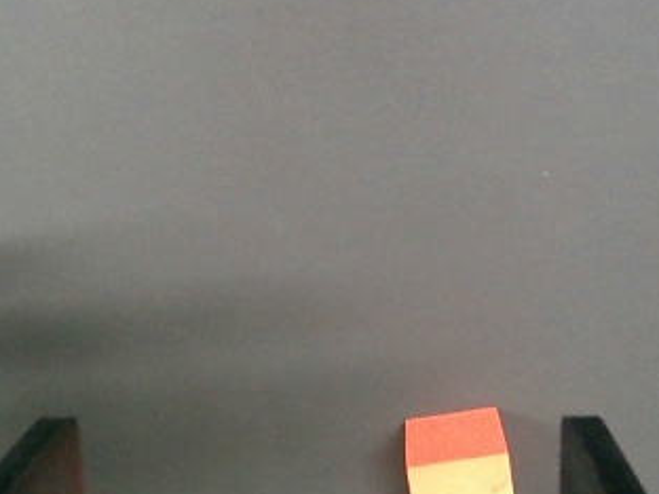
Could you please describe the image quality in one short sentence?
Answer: The image is slightly soft and grainy.
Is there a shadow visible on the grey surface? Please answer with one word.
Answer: Yes
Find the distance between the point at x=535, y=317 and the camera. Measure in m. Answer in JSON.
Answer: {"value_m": 0.526}
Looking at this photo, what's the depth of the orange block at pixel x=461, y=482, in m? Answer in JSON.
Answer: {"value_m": 0.496}
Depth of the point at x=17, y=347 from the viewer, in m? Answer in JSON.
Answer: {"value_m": 0.561}
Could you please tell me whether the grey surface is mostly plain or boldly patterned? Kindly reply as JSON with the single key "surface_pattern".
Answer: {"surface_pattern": "mostly plain"}
